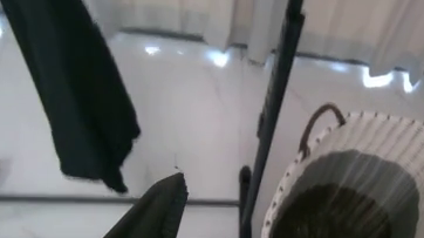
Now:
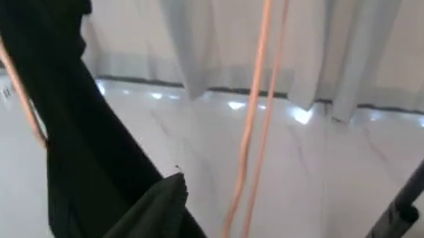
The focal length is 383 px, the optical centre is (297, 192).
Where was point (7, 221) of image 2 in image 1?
out of view
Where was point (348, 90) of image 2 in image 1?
[260, 31]
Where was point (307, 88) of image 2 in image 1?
[222, 30]
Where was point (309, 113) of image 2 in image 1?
[226, 56]
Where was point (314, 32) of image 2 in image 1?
out of view
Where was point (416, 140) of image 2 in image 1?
[327, 82]
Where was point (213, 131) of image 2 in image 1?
[129, 70]
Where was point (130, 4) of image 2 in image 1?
out of view
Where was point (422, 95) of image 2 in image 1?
[330, 40]
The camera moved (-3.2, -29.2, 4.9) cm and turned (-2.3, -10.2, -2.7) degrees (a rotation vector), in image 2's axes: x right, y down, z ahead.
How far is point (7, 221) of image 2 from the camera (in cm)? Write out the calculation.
Match in image 1: out of view, so can't triangulate
Depth by eye ≈ 114.5 cm
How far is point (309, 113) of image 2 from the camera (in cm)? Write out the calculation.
Match in image 1: (226, 56)
Lens distortion: small
Without the rotation = (226, 56) rotated by (2.3, 10.2, 2.7) degrees = (301, 39)
Disparity in y = 39 - 113 = -74 px
Pixels from centre = 39 - 192 = -153 px
Depth = (focal length * move down - pixels from centre * move ahead) / disparity = (383 * (-29.2) - (-153) * 4.9) / (-74) = (-11183.6 - (-749.7)) / (-74) = -10433.9 / (-74) = 141.0 cm
